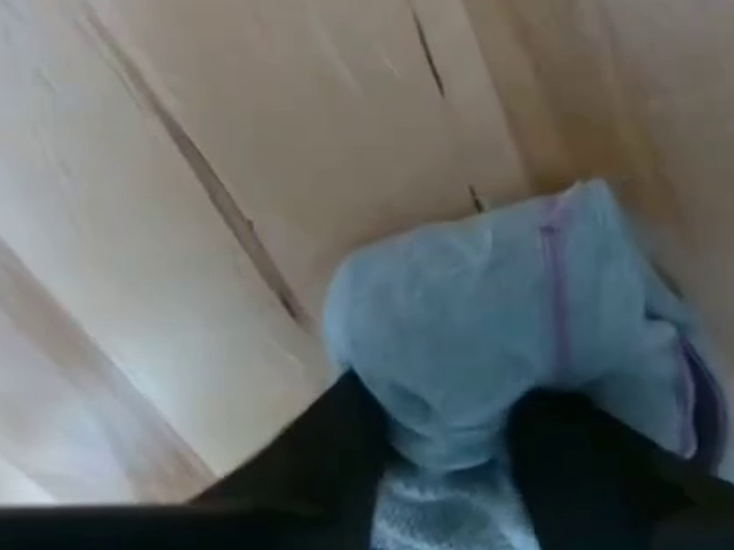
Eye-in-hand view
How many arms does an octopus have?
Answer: An octopus has eight arms.
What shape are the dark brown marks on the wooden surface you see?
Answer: Long, thin streaks
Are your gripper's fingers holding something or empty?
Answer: They are closed around a piece of soft fabric.
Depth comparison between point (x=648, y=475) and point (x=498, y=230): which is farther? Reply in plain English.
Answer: Of point (x=648, y=475) and point (x=498, y=230), the one with the larger depth is point (x=498, y=230).
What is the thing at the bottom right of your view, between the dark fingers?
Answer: A pale blue fabric item with purple stitching
